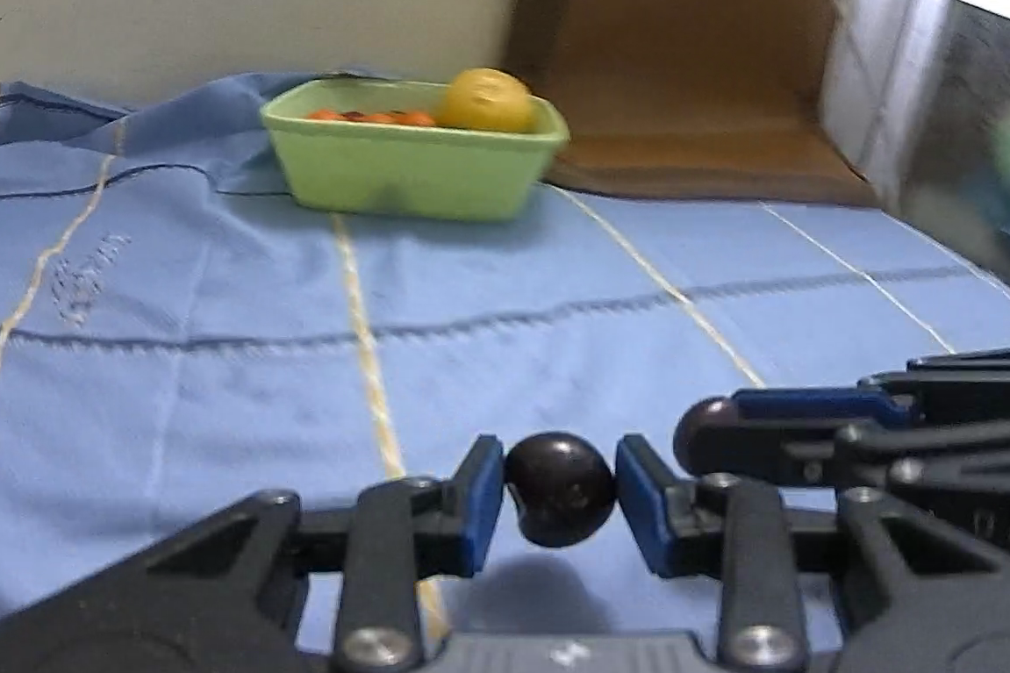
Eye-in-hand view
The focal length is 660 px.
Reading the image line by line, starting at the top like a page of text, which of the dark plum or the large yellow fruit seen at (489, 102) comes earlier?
the large yellow fruit

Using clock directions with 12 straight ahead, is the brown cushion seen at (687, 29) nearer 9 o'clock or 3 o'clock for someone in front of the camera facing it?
9 o'clock

